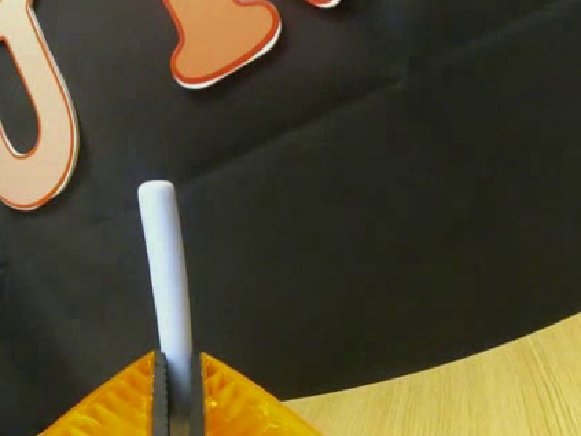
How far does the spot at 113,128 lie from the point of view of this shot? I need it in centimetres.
47.2 centimetres.

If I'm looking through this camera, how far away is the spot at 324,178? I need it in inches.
16.4 inches.

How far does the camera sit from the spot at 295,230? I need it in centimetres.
44.4 centimetres.

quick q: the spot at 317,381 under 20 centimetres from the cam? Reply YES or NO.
NO.

